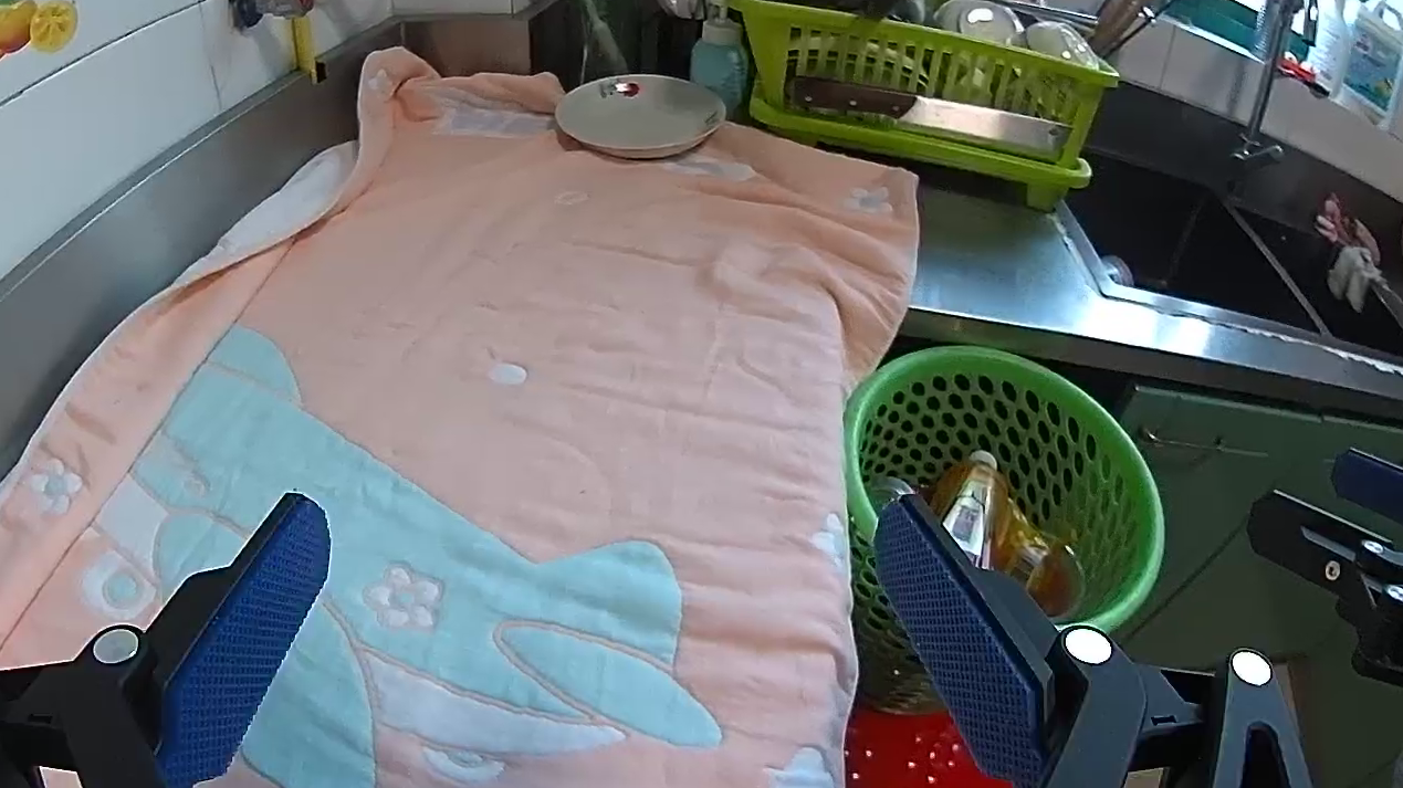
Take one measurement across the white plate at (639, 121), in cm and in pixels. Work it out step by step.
Physical size ≈ 18.3 cm
Edge pixels: (554, 117), (724, 117)
Size in pixels = 724 - 554 = 170 px
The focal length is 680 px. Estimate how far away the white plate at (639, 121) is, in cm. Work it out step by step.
Distance from the camera = focal length · physical size / size in pixels = 680 · 18.3 / 170 = 73.2 cm
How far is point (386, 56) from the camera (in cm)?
69.5
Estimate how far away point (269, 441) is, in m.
0.385
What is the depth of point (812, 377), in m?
0.432
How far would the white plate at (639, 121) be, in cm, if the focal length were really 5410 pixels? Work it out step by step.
Distance from the camera = focal length · physical size / size in pixels = 5410 · 18.3 / 170 = 582.4 cm
